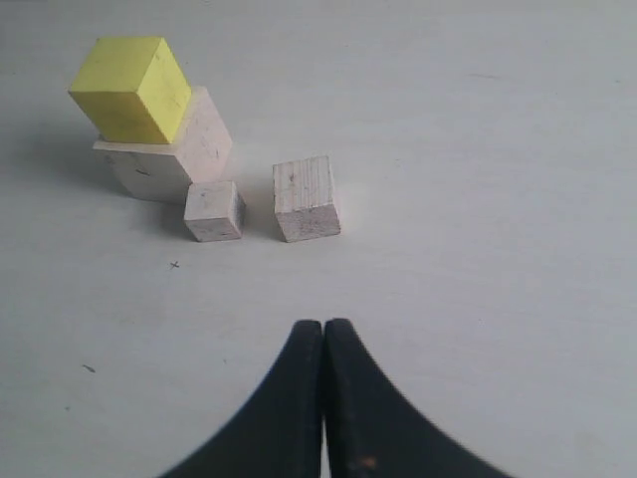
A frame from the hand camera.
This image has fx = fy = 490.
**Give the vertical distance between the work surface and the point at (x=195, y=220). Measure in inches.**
Measured up from the work surface, the point at (x=195, y=220) is at 1.5 inches.

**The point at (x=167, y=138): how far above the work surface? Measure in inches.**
Measured up from the work surface, the point at (x=167, y=138) is at 3.3 inches.

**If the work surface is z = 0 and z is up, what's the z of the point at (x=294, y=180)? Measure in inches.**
Relative to the work surface, the height of the point at (x=294, y=180) is 1.9 inches.

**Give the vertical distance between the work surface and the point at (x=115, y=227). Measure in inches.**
Relative to the work surface, the height of the point at (x=115, y=227) is 0.0 inches.

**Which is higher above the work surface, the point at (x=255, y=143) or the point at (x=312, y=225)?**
The one that's higher is the point at (x=312, y=225).

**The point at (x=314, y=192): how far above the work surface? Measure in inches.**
Relative to the work surface, the height of the point at (x=314, y=192) is 1.9 inches.

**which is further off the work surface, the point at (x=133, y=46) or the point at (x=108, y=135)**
The one that's higher is the point at (x=133, y=46).

